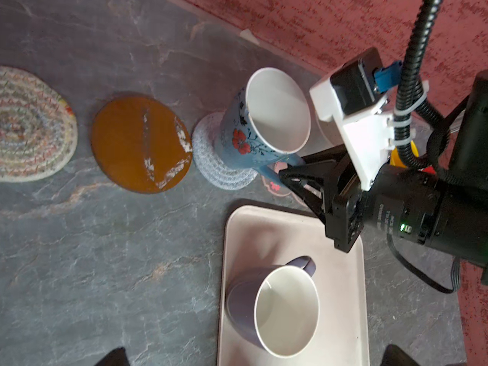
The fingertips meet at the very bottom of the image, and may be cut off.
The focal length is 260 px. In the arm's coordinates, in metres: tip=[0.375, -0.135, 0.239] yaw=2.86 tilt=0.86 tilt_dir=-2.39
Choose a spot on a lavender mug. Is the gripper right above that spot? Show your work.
Lavender mug: at (244, 303)
Spot straight below the gripper: (149, 308)
Error right in the image ≈ 0.084 m
Error up in the image ≈ 0.005 m
Image right, in the arm's axes = (cos(yaw), sin(yaw)) = (cos(2.86), sin(2.86)) = (-0.961, 0.278)
Image up, in the arm's axes = (-sin(yaw), cos(yaw)) = (-0.278, -0.961)
Move = error right × image right + error up × image up = 0.084 × (-0.961, 0.278) + 0.005 × (-0.278, -0.961) = (-0.082, 0.019) m
Target = tip + move = (0.375, -0.135) + (-0.082, 0.019) = (0.293, -0.116) m
Length of the move = √((-0.082)² + 0.019²) = 0.084 m
Lined up (within 0.02 m)? 0.084 ≥ 0.02, so no
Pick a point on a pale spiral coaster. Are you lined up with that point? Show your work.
Pale spiral coaster: at (208, 165)
Spot straight below the gripper: (149, 308)
Error right in the image ≈ 0.058 m
Error up in the image ≈ 0.167 m
Image right, in the arm's axes = (cos(yaw), sin(yaw)) = (cos(2.86), sin(2.86)) = (-0.961, 0.278)
Image up, in the arm's axes = (-sin(yaw), cos(yaw)) = (-0.278, -0.961)
Move = error right × image right + error up × image up = 0.058 × (-0.961, 0.278) + 0.167 × (-0.278, -0.961) = (-0.102, -0.144) m
Target = tip + move = (0.375, -0.135) + (-0.102, -0.144) = (0.273, -0.279) m
Length of the move = √((-0.102)² + (-0.144)²) = 0.176 m
Lined up (within 0.02 m)? 0.176 ≥ 0.02, so no
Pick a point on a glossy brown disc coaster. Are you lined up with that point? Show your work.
Glossy brown disc coaster: at (136, 145)
Spot straight below the gripper: (149, 308)
Error right in the image ≈ -0.030 m
Error up in the image ≈ 0.168 m
Image right, in the arm's axes = (cos(yaw), sin(yaw)) = (cos(2.86), sin(2.86)) = (-0.961, 0.278)
Image up, in the arm's axes = (-sin(yaw), cos(yaw)) = (-0.278, -0.961)
Move = error right × image right + error up × image up = -0.030 × (-0.961, 0.278) + 0.168 × (-0.278, -0.961) = (-0.018, -0.170) m
Target = tip + move = (0.375, -0.135) + (-0.018, -0.170) = (0.357, -0.305) m
Length of the move = √((-0.018)² + (-0.170)²) = 0.171 m
Lined up (within 0.02 m)? 0.171 ≥ 0.02, so no
